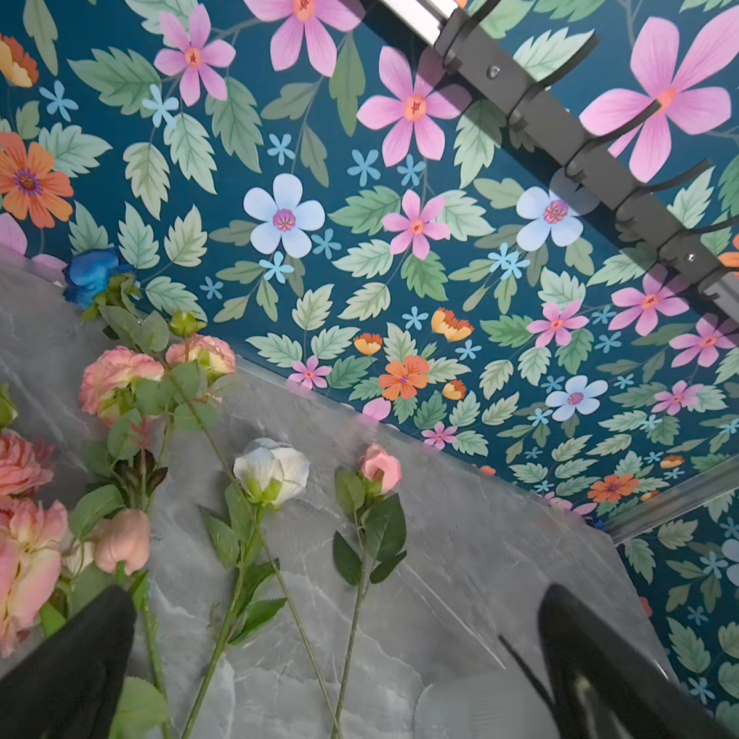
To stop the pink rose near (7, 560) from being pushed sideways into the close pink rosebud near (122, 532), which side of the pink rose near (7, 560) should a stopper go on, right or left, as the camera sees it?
Right.
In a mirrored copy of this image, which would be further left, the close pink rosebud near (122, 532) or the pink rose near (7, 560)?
The close pink rosebud.
